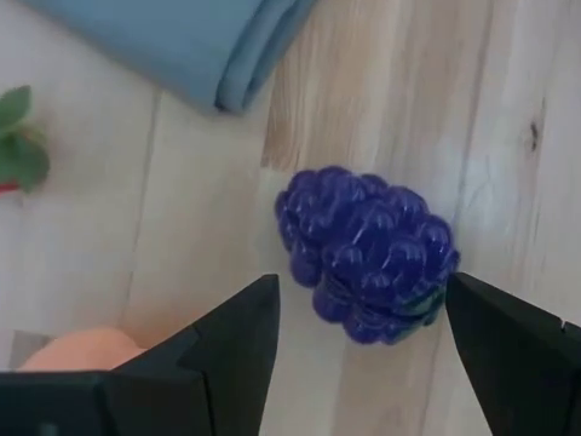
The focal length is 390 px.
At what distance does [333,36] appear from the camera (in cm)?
15.1

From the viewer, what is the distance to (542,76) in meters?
0.141

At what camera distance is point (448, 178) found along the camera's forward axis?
145 mm

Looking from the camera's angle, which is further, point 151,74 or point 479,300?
point 151,74

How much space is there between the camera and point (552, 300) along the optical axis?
0.460ft

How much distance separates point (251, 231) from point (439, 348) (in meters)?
0.085

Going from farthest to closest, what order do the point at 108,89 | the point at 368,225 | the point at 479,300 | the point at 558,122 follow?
1. the point at 108,89
2. the point at 558,122
3. the point at 368,225
4. the point at 479,300

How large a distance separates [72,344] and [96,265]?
3.3cm

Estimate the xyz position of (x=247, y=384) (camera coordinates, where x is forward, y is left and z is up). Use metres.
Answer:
(0.077, 0.008, -0.032)

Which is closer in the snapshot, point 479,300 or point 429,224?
point 479,300

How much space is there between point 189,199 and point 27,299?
0.077 meters

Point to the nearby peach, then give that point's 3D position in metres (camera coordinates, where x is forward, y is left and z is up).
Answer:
[84, 349], at (0.138, 0.069, -0.044)

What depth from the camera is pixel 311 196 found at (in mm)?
120

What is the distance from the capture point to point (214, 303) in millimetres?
156

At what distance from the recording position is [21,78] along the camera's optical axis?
0.166 m

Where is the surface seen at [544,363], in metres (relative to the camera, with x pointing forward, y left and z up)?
(0.062, -0.042, -0.024)

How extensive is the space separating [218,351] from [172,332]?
101 millimetres

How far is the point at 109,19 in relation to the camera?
14.7 centimetres

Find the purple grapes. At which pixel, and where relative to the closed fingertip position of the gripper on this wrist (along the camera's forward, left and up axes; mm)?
(368,256), offset (-2, -1, 9)
